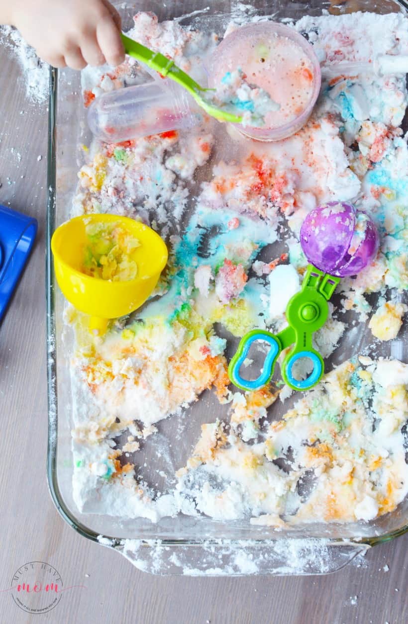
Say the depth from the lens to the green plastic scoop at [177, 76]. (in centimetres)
roughly 49.0 cm
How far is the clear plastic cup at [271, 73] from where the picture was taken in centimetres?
roughly 55.1 cm
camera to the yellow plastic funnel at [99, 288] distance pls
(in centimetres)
roughly 51.6 cm
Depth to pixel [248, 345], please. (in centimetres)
roughly 54.6 cm
